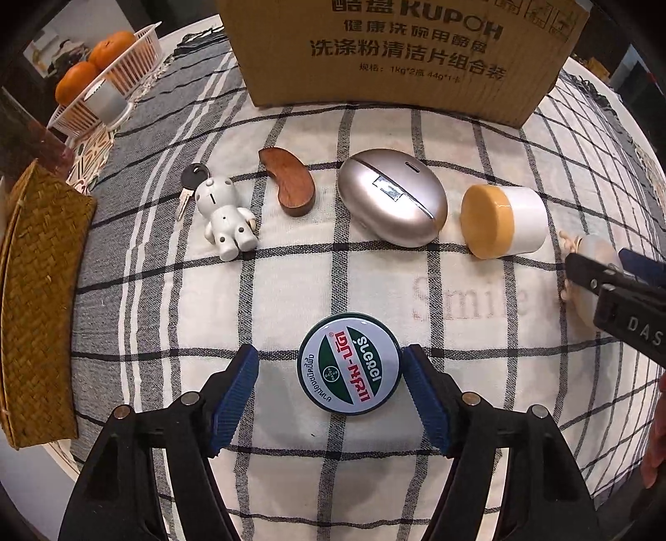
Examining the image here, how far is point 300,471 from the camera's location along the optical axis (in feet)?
0.38

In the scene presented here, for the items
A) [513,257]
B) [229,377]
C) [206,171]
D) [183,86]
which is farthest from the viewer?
[183,86]

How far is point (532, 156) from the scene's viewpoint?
0.477ft

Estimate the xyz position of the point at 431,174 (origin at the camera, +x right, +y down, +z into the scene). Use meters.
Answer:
(0.054, -0.057, 0.119)

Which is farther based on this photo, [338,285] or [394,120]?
[394,120]

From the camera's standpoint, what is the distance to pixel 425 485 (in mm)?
108

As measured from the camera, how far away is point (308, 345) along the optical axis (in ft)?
0.37

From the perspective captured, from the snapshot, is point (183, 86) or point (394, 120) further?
point (183, 86)

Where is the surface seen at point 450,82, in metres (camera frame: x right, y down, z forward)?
(0.085, -0.142, 0.124)

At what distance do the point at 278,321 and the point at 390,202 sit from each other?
0.275 feet

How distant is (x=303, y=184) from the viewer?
0.452ft

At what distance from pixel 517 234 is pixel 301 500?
0.618 feet

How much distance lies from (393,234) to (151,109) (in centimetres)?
30.6

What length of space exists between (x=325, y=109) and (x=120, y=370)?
25.1 cm

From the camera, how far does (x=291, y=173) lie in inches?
5.50

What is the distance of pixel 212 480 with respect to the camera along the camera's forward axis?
4.7 cm

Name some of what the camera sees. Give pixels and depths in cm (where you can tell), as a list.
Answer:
- cardboard box (400, 54)
- checked cloth (291, 300): 13.6 cm

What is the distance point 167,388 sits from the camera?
13.0 centimetres
